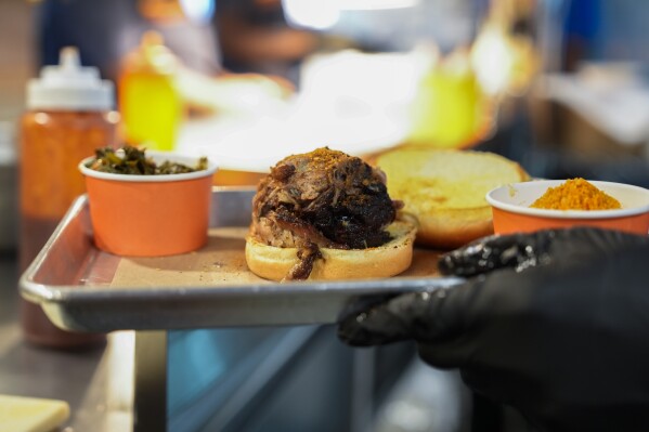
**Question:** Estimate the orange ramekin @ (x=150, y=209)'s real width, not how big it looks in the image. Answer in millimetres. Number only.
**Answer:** 84

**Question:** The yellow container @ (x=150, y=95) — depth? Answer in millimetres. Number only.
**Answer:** 1444

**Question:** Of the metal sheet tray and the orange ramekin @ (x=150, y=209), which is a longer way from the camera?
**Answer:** orange ramekin

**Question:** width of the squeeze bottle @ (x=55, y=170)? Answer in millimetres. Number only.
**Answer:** 72

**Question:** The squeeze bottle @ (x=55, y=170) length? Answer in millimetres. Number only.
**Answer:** 228

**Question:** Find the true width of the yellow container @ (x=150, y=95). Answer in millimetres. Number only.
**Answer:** 75

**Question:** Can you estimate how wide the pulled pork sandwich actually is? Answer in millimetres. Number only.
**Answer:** 110

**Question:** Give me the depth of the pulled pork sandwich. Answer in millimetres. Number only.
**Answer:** 794

